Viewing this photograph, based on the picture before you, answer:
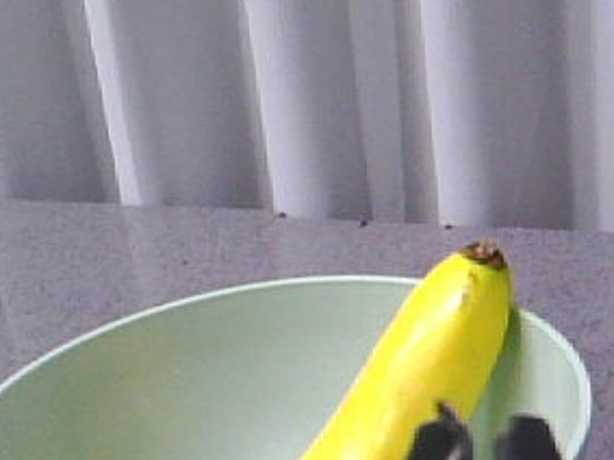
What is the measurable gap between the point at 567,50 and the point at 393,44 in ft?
0.407

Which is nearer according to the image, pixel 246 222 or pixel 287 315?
pixel 287 315

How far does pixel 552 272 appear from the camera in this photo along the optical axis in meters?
0.638

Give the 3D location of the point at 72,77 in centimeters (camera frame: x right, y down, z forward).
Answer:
(-18.5, -12.3, 89.4)

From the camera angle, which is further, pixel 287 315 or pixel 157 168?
pixel 157 168

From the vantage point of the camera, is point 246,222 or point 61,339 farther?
point 246,222

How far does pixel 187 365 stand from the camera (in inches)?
16.72

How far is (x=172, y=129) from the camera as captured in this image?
2.772ft

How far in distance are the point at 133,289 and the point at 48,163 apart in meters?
0.261

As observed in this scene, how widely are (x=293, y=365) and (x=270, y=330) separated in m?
0.017

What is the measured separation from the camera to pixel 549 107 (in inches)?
28.04

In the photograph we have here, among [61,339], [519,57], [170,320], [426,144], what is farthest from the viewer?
[426,144]

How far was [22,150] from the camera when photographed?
0.921 metres

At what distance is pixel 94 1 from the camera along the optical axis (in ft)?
2.666

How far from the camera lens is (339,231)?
2.477 ft

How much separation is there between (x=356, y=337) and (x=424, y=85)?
354mm

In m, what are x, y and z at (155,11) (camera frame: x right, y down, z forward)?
(-0.110, -0.161, 0.811)

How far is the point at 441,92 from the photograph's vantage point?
720 mm

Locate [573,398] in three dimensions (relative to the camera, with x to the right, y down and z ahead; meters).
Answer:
(0.082, 0.052, 0.321)

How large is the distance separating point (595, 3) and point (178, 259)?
1.071 feet

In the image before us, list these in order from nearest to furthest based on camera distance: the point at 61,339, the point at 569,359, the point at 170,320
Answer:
the point at 569,359
the point at 170,320
the point at 61,339

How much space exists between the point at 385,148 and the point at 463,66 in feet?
0.340

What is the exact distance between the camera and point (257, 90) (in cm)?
80.6
